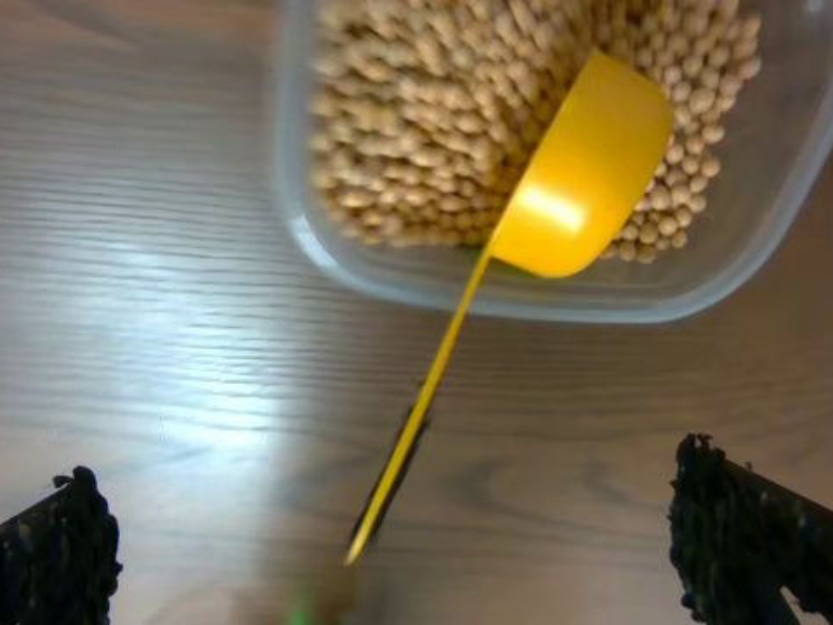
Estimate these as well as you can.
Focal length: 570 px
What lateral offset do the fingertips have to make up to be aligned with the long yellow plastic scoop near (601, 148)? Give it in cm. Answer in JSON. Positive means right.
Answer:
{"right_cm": 5.7}
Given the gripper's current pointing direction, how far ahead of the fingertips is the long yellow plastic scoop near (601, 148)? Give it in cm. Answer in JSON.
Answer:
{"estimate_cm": 7.4}
